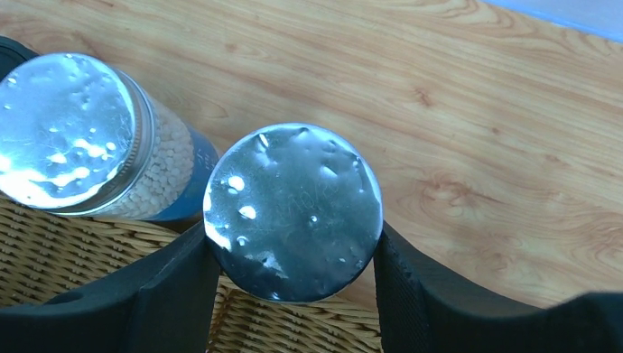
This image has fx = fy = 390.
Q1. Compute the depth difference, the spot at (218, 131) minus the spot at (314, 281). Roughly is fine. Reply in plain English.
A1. Something like 172 millimetres.

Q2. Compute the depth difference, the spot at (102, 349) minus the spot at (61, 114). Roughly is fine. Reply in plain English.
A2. Something like -72 millimetres.

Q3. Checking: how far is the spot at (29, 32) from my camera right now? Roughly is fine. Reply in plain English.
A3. Around 300 millimetres.

